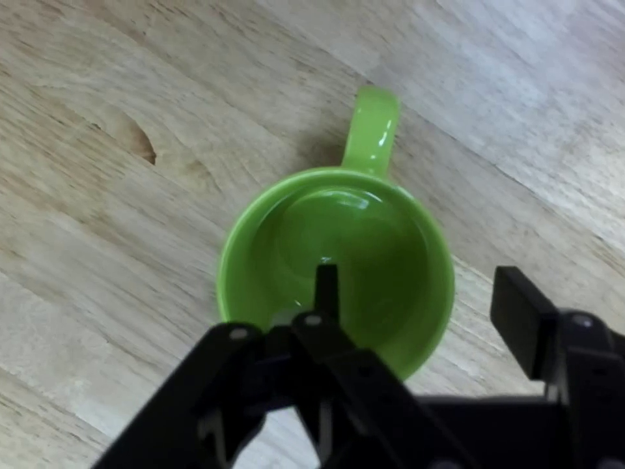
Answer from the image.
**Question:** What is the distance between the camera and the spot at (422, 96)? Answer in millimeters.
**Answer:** 251 mm.

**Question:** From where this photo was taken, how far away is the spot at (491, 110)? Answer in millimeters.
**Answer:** 249 mm.

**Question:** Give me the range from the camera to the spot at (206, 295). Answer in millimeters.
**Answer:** 276 mm.

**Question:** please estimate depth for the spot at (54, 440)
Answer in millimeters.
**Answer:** 295 mm.

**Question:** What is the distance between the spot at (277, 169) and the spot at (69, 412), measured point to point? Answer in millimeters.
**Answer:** 192 mm.

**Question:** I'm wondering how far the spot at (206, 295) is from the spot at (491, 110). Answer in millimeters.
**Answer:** 187 mm.

